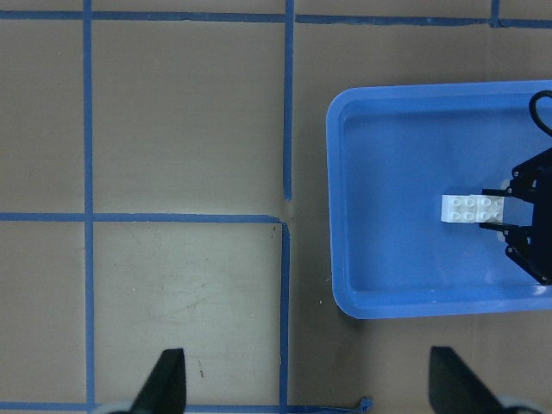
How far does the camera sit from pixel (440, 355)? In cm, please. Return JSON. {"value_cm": 13.7}
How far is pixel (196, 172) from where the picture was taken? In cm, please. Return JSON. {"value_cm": 48.4}
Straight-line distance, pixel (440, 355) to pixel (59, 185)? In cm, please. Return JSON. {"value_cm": 47.8}
